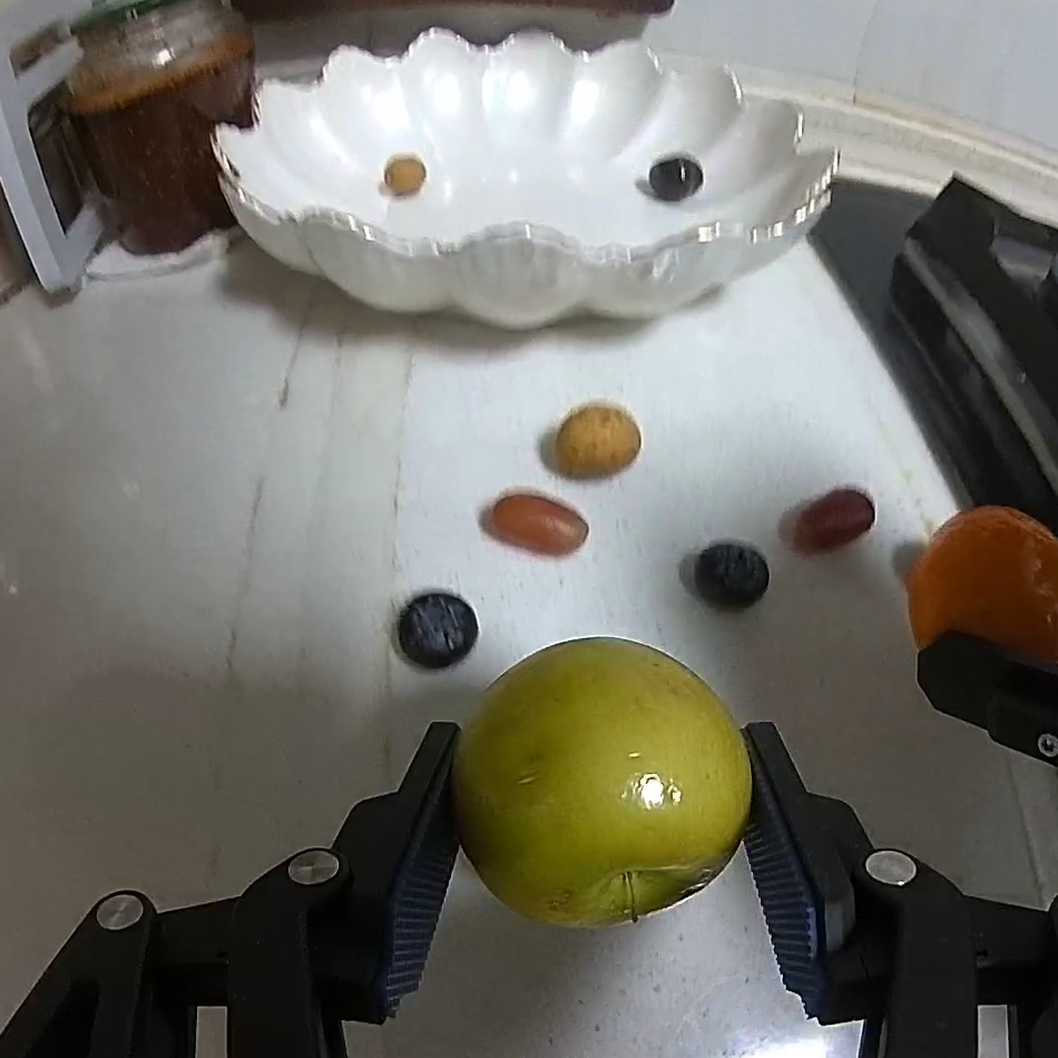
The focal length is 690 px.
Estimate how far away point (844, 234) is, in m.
0.35
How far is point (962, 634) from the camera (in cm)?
12.9
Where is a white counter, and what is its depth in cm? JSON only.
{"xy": [52, 698], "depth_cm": 16.1}
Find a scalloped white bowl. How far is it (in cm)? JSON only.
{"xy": [520, 264], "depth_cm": 19.4}
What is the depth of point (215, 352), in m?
0.25
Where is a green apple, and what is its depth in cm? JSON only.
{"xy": [604, 782], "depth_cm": 8.9}
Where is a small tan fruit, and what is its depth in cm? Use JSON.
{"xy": [405, 175], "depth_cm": 29.6}
